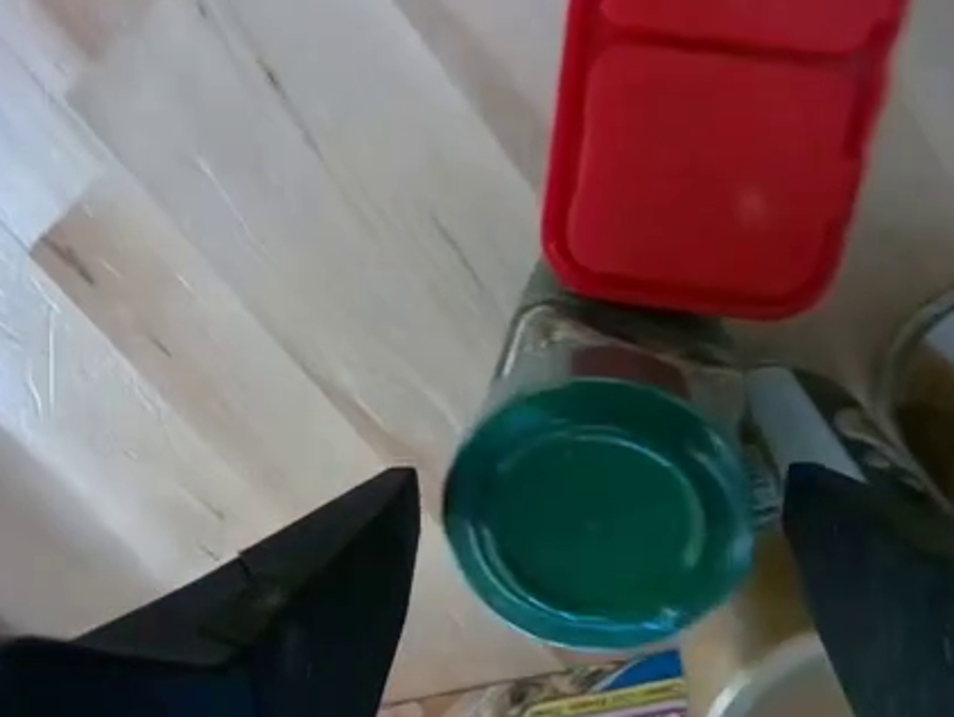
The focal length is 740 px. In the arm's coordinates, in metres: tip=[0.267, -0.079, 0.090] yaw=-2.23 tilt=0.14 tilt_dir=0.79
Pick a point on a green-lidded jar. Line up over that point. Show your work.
Green-lidded jar: at (597, 516)
Where the gripper would land: (608, 495)
Offset right in the image ≈ -0.001 m
Offset up in the image ≈ 0.003 m
Image right, in the arm's axes = (cos(yaw), sin(yaw)) = (cos(-2.23), sin(-2.23)) = (-0.612, -0.790)
Image up, in the arm's axes = (-sin(yaw), cos(yaw)) = (0.790, -0.612)
Move = offset right * image right + offset up * image up = -0.001 * (-0.612, -0.790) + 0.003 * (0.790, -0.612) = (0.003, -0.001) m
Target = tip + move = (0.267, -0.079) + (0.003, -0.001) = (0.270, -0.080) m
Length of the move = sqrt(0.003^2 + (-0.001)^2) = 0.003 m
Lined up before moving (within 0.02 m)? 0.003 < 0.02, so yes
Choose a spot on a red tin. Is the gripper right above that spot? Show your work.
Red tin: at (729, 123)
Where the gripper would land: (608, 495)
Offset right in the image ≈ 0.015 m
Offset up in the image ≈ 0.052 m
Image right, in the arm's axes = (cos(yaw), sin(yaw)) = (cos(-2.23), sin(-2.23)) = (-0.612, -0.790)
Image up, in the arm's axes = (-sin(yaw), cos(yaw)) = (0.790, -0.612)
Move = offset right * image right + offset up * image up = 0.015 * (-0.612, -0.790) + 0.052 * (0.790, -0.612) = (0.032, -0.044) m
Target = tip + move = (0.267, -0.079) + (0.032, -0.044) = (0.299, -0.123) m
Length of the move = sqrt(0.032^2 + (-0.044)^2) = 0.054 m
Lined up (within 0.02 m)? 0.054 >= 0.02, so no
